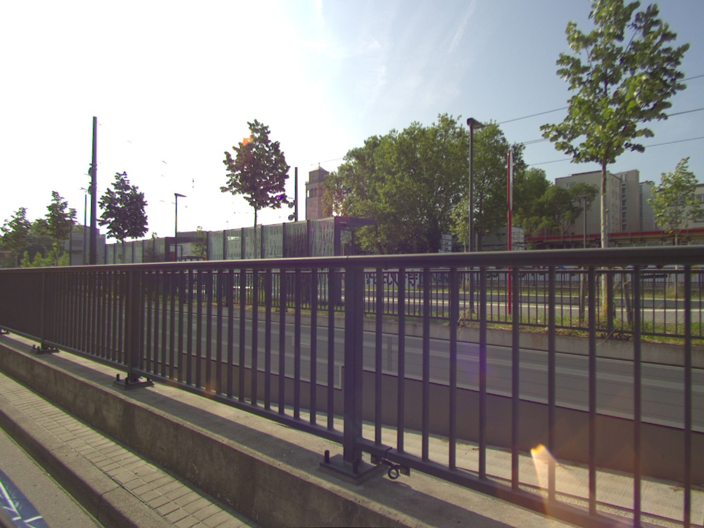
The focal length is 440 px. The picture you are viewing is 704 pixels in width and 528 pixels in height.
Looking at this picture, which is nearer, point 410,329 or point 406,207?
point 410,329

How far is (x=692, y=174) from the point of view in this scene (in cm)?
1933

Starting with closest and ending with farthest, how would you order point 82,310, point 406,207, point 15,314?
point 82,310
point 15,314
point 406,207

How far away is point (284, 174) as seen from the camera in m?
13.8

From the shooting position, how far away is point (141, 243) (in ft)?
72.4

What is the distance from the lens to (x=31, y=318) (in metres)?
5.67

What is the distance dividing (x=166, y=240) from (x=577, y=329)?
60.2 feet

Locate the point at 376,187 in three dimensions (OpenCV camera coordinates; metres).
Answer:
(2.71, -8.31, 49.04)

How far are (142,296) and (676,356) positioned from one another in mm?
6478

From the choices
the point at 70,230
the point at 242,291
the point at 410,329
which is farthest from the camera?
the point at 70,230

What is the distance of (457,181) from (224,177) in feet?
112

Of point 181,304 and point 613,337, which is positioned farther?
point 181,304

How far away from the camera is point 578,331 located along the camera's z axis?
7011 millimetres

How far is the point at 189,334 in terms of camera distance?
1374 centimetres

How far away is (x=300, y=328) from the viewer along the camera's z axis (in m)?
10.3

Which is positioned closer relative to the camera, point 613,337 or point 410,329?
point 613,337

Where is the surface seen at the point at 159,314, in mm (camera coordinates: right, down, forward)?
(-6661, 1705, 15065)

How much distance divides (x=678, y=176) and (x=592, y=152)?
49.3ft

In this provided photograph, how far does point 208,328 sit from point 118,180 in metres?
11.6

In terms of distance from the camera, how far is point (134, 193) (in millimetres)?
20904

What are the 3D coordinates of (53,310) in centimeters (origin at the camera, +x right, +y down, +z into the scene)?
(-343, 53, 499)

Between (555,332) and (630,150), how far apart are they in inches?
126

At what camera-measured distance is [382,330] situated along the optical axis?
8947mm
